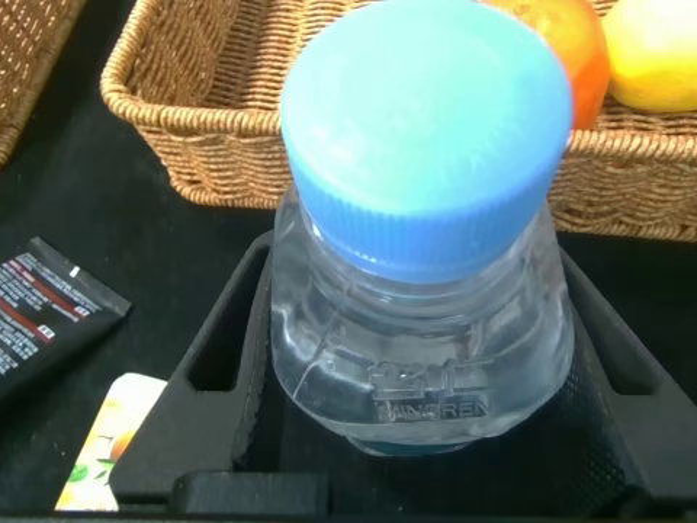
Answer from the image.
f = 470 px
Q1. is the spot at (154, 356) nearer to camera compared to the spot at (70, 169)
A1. yes

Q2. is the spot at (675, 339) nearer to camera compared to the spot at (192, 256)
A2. yes

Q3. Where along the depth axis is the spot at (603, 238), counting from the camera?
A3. ~21.8 cm

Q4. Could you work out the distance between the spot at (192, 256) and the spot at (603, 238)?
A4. ~20.1 cm

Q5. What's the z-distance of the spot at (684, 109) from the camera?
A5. ~21.8 cm

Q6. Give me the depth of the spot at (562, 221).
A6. ~21.3 cm

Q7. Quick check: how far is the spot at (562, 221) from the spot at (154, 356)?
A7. ~19.9 cm

